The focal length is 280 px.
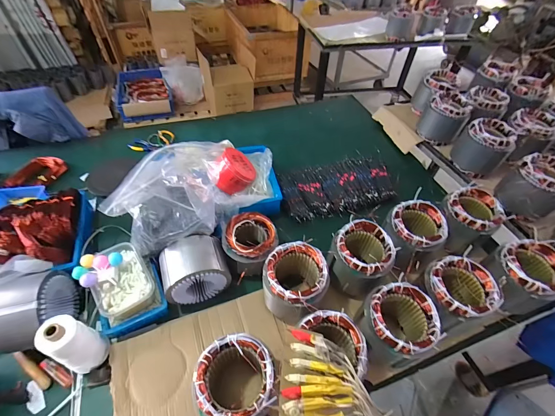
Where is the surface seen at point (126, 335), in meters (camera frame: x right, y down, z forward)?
(-0.361, 0.305, 0.679)

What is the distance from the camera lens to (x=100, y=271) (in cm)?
65.6

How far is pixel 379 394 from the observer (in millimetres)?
1294

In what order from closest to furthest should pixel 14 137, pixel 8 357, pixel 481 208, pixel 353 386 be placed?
1. pixel 353 386
2. pixel 8 357
3. pixel 481 208
4. pixel 14 137

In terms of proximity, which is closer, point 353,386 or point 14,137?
point 353,386

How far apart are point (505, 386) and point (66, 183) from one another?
1.974 meters

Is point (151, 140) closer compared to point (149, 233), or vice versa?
point (149, 233)

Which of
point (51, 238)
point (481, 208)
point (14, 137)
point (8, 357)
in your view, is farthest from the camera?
point (14, 137)

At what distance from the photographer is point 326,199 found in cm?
97.6

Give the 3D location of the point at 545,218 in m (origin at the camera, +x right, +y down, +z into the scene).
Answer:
(0.840, 0.033, 0.888)

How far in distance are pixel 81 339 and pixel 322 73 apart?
207.6 centimetres

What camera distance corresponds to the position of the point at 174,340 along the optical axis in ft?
2.214

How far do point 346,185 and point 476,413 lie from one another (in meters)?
1.220

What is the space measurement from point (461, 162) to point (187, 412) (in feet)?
3.766

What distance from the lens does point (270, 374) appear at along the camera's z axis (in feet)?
1.687

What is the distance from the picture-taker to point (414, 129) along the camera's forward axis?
1.242 metres

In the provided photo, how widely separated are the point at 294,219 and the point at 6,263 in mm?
749

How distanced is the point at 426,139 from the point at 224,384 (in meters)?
1.139

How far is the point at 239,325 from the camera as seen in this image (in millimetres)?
714

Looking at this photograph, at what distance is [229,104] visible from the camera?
2.609 m

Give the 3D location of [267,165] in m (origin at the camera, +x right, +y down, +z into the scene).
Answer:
(-0.033, -0.142, 0.958)

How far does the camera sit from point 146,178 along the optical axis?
1.990 feet
